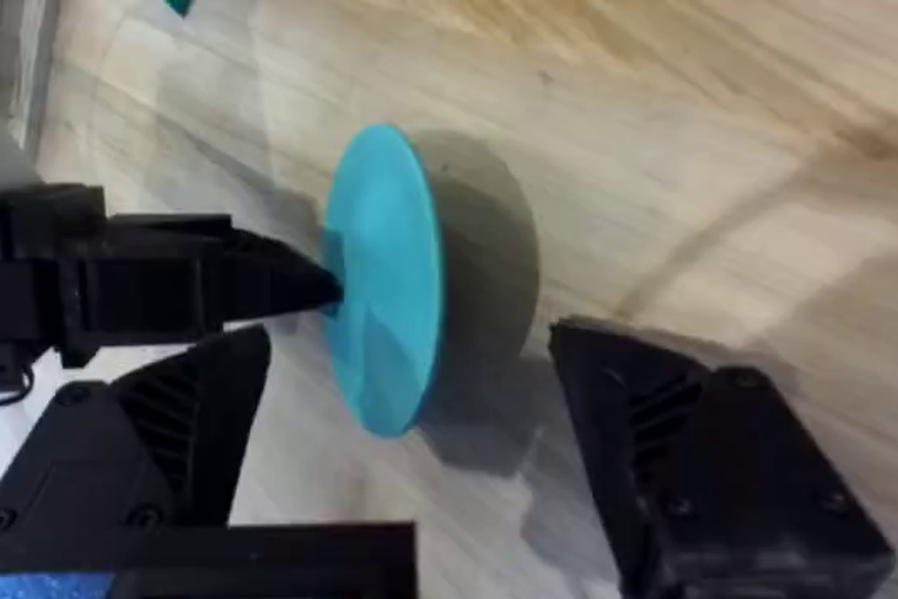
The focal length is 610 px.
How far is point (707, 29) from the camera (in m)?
0.183
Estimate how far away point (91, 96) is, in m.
0.419
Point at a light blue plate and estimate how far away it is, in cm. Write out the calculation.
Pixel: (381, 237)
Edge pixels: (380, 126), (388, 435)
Size in the image = √((388 - 380)² + (435 - 126)²) = 309 px
Actual size ≈ 11.1 cm
Depth = focal length · actual size / size in the image = 610 · 11.1 / 309 = 21.9 cm
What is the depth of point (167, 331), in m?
0.219
